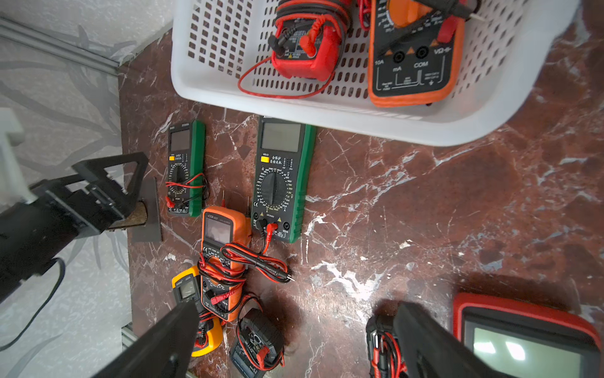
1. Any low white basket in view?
yes
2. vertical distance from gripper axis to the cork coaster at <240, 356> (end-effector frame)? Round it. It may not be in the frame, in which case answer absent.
absent
